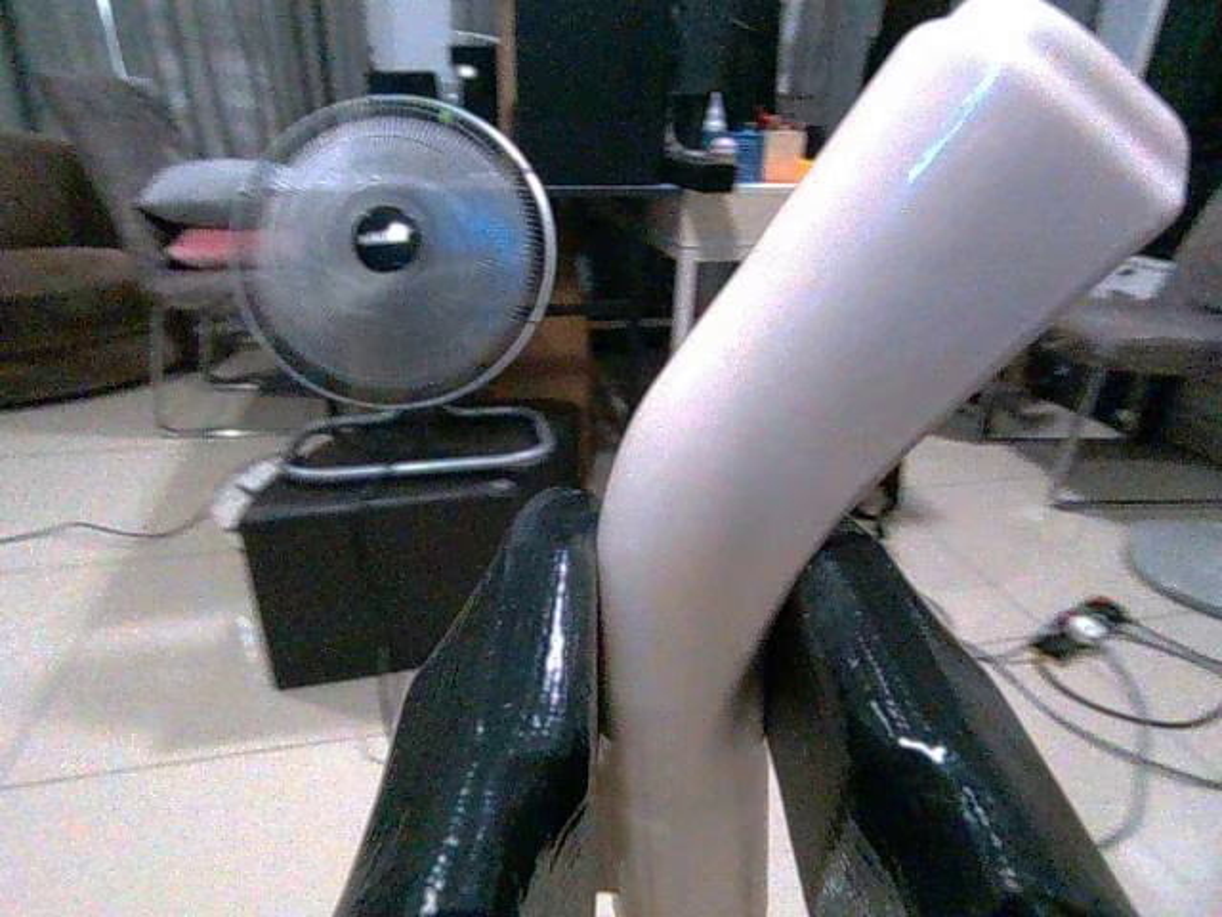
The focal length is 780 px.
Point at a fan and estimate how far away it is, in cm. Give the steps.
Location: (396, 272)
Opposite edges: (383, 95), (411, 474)
Apparent size = sqrt((411 - 383)^2 + (474 - 95)^2) = 380 px
Physical size: about 50.4 cm
Distance = focal length * physical size / apparent size = 780 * 50.4 / 380 = 103.5 cm
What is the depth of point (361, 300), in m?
1.017
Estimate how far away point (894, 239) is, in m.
0.063
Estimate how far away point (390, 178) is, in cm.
101.9
